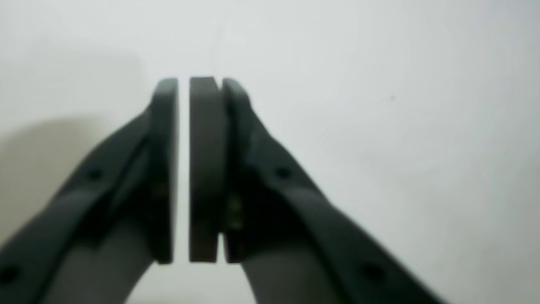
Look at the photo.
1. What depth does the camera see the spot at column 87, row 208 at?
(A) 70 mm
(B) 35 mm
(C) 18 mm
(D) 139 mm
A
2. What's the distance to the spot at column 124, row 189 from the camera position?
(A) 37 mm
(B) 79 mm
B
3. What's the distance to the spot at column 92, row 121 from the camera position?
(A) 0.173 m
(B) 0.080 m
A
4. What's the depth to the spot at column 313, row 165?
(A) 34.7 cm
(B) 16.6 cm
B
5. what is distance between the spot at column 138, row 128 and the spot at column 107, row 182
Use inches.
0.8 in
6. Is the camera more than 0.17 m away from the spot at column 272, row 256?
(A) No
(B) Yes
A
